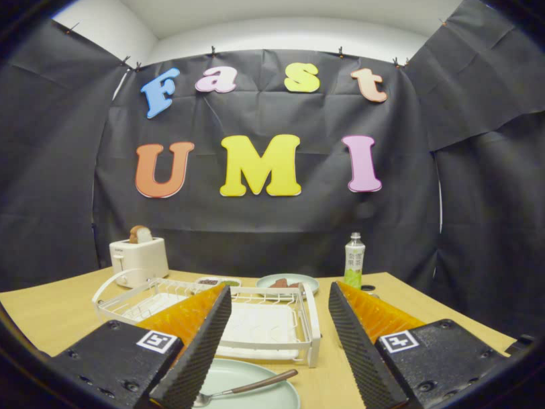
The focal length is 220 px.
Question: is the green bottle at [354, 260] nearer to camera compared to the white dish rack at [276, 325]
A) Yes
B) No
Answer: B

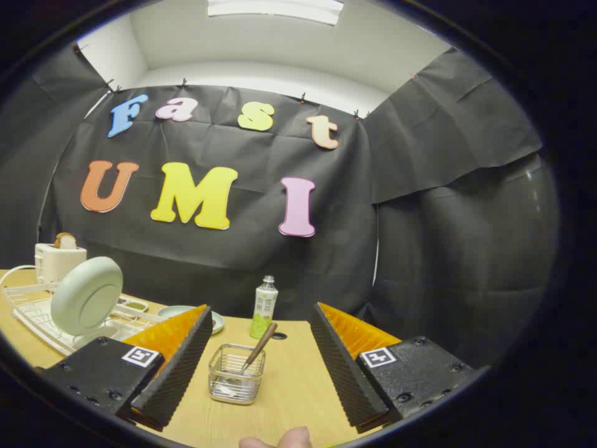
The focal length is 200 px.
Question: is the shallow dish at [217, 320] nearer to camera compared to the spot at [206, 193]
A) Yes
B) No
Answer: A

